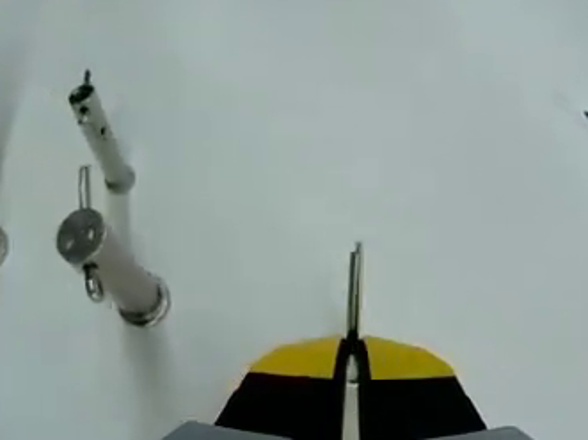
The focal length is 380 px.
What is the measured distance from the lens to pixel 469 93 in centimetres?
24.3

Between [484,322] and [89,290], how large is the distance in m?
0.165

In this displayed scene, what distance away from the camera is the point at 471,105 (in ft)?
0.776

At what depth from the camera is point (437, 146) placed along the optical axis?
21.5 cm

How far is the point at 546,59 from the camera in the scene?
0.283 m

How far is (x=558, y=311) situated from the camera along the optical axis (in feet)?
0.529

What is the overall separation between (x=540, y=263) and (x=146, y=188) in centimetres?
21.9

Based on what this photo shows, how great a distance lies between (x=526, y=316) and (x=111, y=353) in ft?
0.651

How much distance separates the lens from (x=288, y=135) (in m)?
0.214

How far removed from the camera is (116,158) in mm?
172

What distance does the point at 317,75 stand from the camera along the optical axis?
243 mm

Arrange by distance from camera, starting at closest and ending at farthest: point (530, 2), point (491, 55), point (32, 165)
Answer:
point (32, 165), point (491, 55), point (530, 2)

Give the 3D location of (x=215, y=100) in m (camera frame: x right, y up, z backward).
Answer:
(-0.051, 0.074, -0.227)

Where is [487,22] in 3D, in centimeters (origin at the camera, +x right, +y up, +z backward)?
(19.4, 19.9, -30.7)

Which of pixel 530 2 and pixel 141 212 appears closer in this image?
pixel 141 212

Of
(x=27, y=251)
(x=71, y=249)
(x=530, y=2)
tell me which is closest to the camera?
(x=71, y=249)

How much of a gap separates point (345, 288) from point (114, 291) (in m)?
0.099

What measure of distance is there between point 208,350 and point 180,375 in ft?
0.056

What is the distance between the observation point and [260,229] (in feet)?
0.599

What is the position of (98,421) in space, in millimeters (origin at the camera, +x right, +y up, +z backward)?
(-87, -89, -131)

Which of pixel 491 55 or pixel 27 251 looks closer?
pixel 27 251

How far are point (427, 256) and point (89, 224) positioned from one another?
0.149 metres

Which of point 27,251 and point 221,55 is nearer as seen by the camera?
point 27,251
